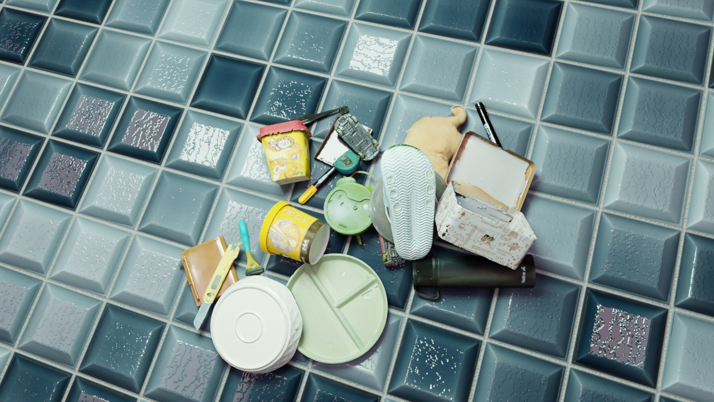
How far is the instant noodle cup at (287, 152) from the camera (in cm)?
116.6
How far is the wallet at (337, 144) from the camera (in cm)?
120.0
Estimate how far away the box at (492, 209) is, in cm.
104.2
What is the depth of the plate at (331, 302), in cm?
109.2
